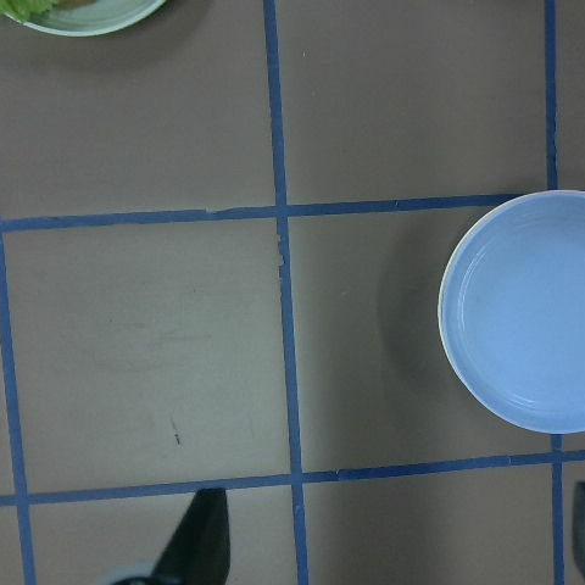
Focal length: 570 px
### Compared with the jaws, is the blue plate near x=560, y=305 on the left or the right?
right

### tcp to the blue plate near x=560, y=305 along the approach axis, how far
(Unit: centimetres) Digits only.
35.7

